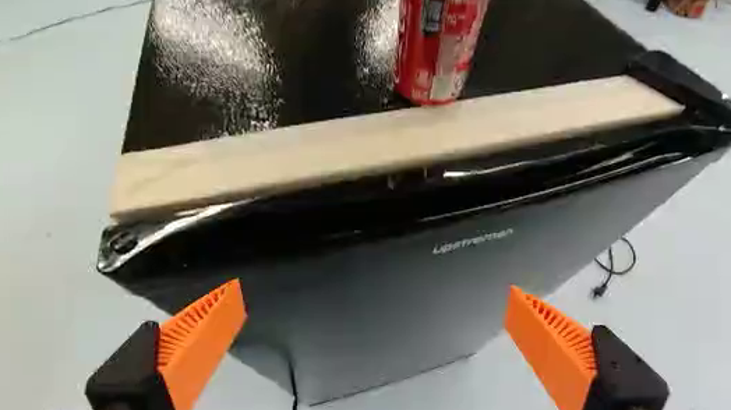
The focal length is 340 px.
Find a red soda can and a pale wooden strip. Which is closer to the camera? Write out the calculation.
Red soda can: pixel (447, 17), depth ≈ 20.5 cm
Pale wooden strip: pixel (380, 145), depth ≈ 24.0 cm
Depths: 20.5 < 24.0
Closer: red soda can
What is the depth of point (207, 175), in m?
0.224
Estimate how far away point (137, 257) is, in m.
0.201
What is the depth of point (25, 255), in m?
1.001
